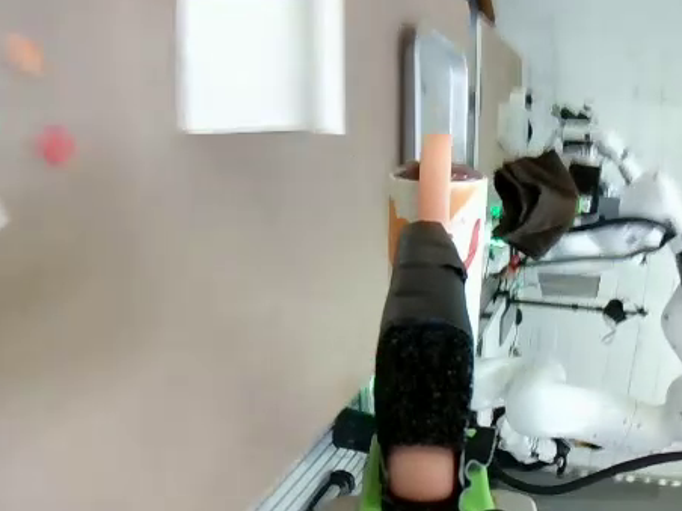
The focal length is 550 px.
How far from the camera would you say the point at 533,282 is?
3.019 m

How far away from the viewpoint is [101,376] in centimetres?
31.1

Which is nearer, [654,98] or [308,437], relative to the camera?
[308,437]

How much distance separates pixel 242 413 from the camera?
0.457 metres

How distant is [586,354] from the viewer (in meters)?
3.788

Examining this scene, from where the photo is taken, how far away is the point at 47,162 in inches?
10.47

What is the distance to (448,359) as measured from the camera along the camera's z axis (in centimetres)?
9.5

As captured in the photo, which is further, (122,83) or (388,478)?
(122,83)

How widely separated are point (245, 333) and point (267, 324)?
0.037 metres

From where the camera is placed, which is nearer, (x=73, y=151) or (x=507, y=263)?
(x=73, y=151)

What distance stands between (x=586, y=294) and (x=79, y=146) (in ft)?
9.839

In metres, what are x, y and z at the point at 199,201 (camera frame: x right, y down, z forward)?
(-0.103, -0.040, 0.390)

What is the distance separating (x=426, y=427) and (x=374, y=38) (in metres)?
0.625

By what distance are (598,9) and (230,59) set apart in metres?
3.901

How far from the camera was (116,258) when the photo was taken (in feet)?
1.051

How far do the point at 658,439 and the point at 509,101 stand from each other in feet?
6.583

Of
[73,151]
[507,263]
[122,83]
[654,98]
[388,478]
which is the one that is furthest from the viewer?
[654,98]

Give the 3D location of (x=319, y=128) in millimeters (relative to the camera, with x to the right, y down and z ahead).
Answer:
(-16, -89, 376)

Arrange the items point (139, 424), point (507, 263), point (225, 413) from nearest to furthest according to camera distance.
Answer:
point (139, 424), point (225, 413), point (507, 263)

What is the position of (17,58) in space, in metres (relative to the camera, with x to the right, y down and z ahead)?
(-0.169, -0.104, 0.237)

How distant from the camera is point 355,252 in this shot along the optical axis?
25.61 inches

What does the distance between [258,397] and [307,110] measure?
25.6cm

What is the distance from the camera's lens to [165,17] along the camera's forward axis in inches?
13.08
